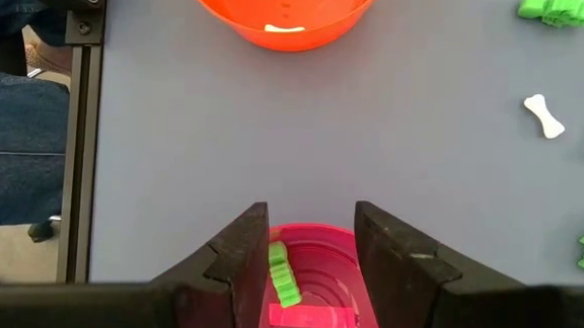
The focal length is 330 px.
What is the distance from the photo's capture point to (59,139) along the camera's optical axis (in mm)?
421

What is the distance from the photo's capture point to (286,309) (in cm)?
18.6

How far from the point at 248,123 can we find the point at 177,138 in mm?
46

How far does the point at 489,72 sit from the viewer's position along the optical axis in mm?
191

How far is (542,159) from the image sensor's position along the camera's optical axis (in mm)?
186

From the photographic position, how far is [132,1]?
21.2 centimetres

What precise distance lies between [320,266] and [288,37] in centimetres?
12.5

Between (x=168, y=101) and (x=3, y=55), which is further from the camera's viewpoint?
(x=3, y=55)

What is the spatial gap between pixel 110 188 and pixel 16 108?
1.055 feet

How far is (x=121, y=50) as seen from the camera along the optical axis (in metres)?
0.21

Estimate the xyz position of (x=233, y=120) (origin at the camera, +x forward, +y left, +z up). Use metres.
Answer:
(0.201, 0.036, 0.026)

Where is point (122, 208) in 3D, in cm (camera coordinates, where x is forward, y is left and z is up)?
(20.2, 10.6, -2.8)

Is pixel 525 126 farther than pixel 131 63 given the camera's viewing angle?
No

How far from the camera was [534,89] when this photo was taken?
0.19 m

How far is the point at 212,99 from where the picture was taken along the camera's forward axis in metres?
0.20

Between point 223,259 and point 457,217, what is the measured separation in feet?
0.53

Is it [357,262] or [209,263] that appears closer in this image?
[209,263]
